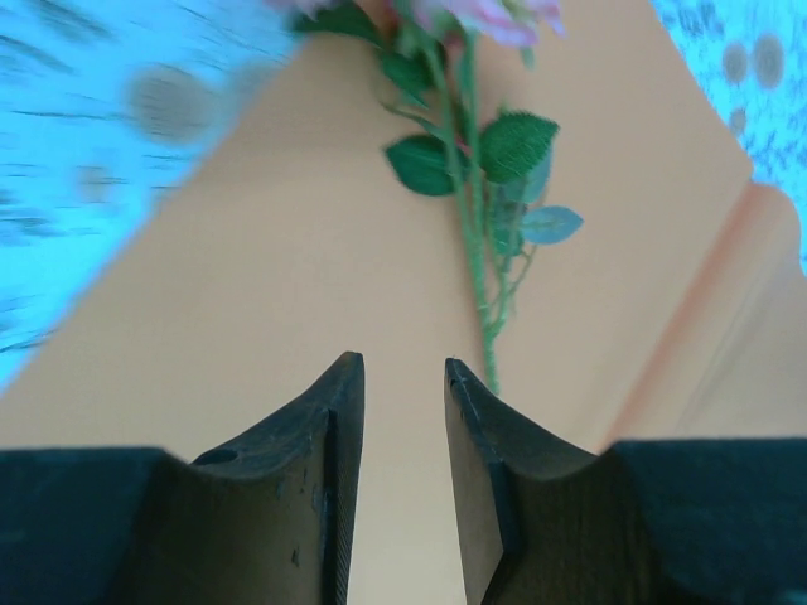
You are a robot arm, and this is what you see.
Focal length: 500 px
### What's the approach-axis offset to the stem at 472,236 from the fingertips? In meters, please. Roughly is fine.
0.10 m

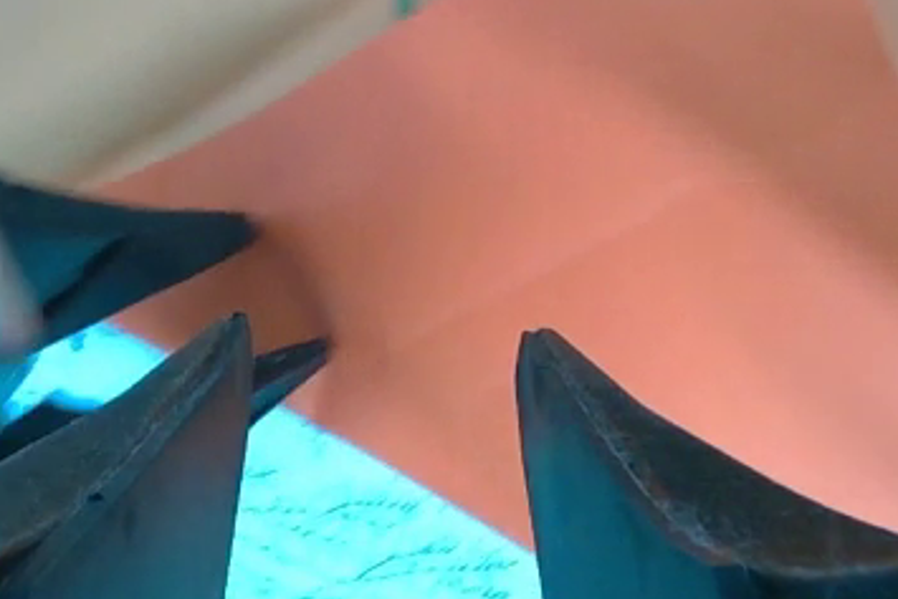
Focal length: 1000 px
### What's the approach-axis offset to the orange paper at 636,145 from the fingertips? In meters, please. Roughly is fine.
0.09 m

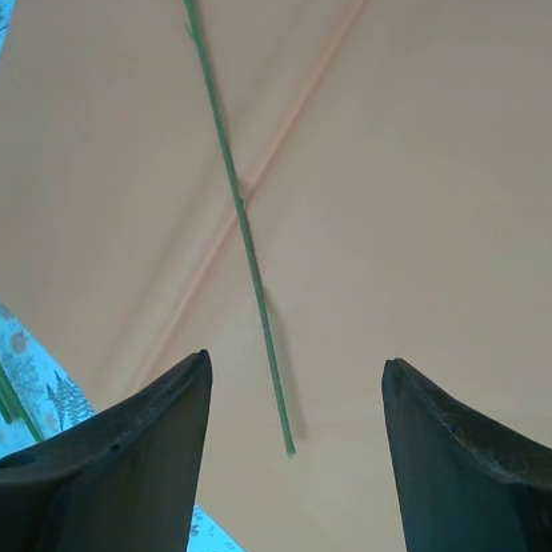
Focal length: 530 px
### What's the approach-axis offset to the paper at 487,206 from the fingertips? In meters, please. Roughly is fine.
0.16 m

